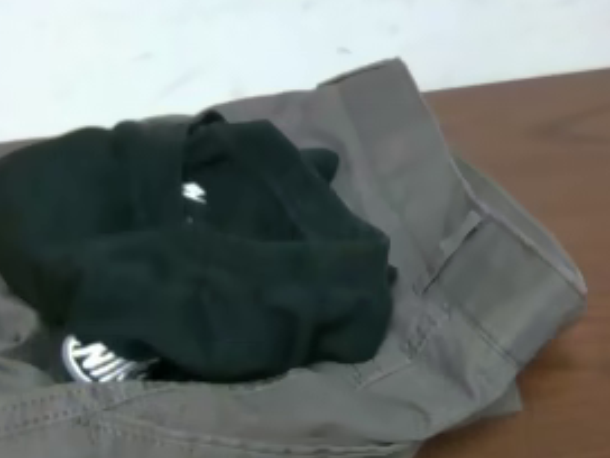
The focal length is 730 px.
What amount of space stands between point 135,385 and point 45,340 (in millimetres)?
43

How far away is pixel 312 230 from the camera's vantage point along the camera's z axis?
0.986ft

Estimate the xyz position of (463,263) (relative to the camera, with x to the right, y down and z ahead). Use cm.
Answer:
(6.4, 1.4, 28.7)

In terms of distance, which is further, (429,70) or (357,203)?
(429,70)

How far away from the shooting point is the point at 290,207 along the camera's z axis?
12.24 inches

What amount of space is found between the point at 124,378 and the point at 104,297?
1.13 inches

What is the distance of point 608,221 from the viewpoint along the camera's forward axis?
415mm

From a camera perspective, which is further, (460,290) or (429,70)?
(429,70)

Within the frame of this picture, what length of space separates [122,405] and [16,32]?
0.420 m

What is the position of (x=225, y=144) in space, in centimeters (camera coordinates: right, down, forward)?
(-3.4, -3.7, 34.0)

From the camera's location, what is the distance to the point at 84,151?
33.0 cm

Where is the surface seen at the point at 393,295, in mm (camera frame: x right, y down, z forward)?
(35, 26, 280)

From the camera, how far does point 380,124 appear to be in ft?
1.211

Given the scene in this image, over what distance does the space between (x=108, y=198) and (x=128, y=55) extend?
12.36 inches

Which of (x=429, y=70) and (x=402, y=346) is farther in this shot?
(x=429, y=70)

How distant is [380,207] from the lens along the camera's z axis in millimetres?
333

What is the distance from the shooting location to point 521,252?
0.268m

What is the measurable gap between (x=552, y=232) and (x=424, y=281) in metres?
0.162

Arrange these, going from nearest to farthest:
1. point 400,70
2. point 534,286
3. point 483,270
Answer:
point 534,286, point 483,270, point 400,70

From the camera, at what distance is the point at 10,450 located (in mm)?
254

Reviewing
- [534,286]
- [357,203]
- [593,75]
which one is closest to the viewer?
[534,286]

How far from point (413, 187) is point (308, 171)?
0.168 feet

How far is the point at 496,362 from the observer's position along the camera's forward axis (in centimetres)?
25.3
